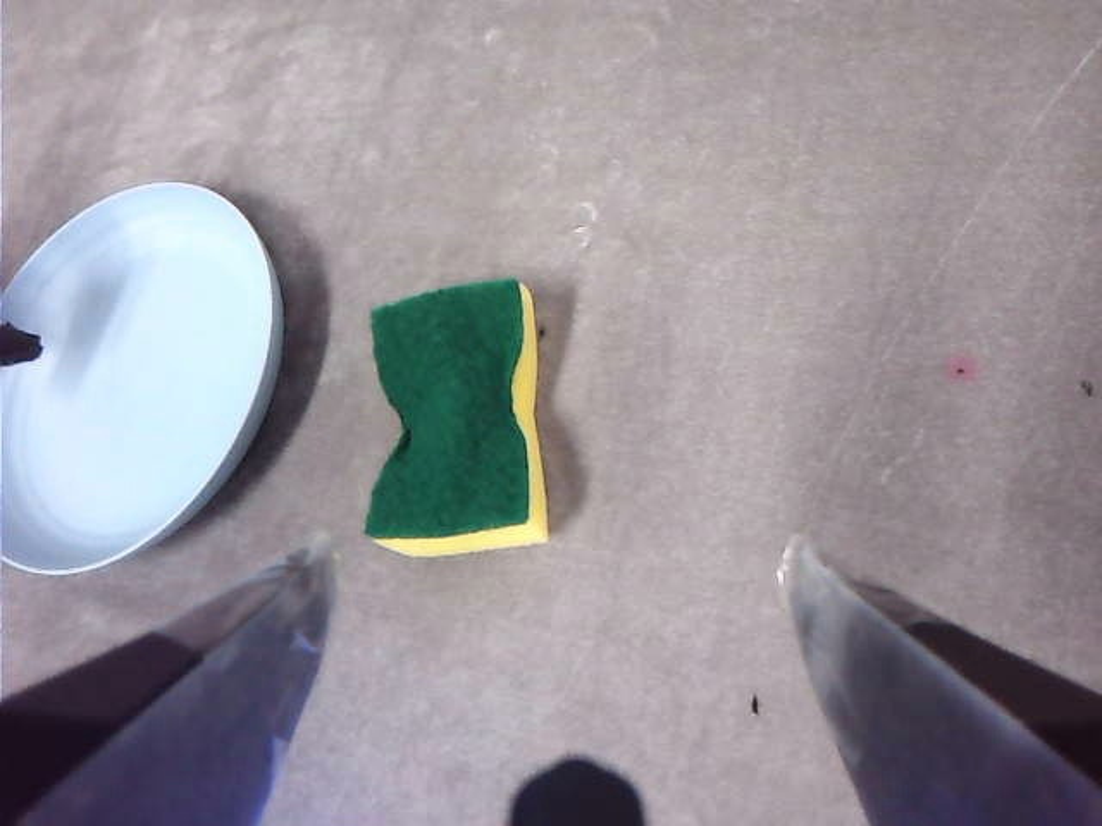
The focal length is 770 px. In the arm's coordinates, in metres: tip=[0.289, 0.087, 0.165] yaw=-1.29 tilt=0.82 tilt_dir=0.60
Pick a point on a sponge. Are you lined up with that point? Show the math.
Sponge: pixel (457, 419)
Going straight down, the gripper lands at: (703, 652)
Gap right in the picture: about -0.080 m
Gap up in the picture: about 0.080 m
Picture right, in the arm's axes = (cos(yaw), sin(yaw)) = (cos(-1.29), sin(-1.29)) = (0.277, -0.961)
Picture up, in the arm's axes = (-sin(yaw), cos(yaw)) = (0.961, 0.277)
Move = gap right * picture right + gap up * picture up = -0.080 * (0.277, -0.961) + 0.080 * (0.961, 0.277) = (0.055, 0.099) m
Target = tip + move = (0.289, 0.087) + (0.055, 0.099) = (0.344, 0.186) m
Length of the move = sqrt(0.055^2 + 0.099^2) = 0.113 m
Lined up (within 0.02 m)? 0.113 >= 0.02, so no
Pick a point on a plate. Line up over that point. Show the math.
Plate: pixel (130, 370)
Going straight down, the gripper lands at: (703, 652)
Gap right in the picture: about -0.282 m
Gap up in the picture: about 0.143 m
Picture right, in the arm's axes = (cos(yaw), sin(yaw)) = (cos(-1.29), sin(-1.29)) = (0.277, -0.961)
Picture up, in the arm's axes = (-sin(yaw), cos(yaw)) = (0.961, 0.277)
Move = gap right * picture right + gap up * picture up = -0.282 * (0.277, -0.961) + 0.143 * (0.961, 0.277) = (0.059, 0.311) m
Target = tip + move = (0.289, 0.087) + (0.059, 0.311) = (0.348, 0.398) m
Length of the move = sqrt(0.059^2 + 0.311^2) = 0.317 m
Lined up before moving (within 0.02 m)? 0.317 >= 0.02, so no
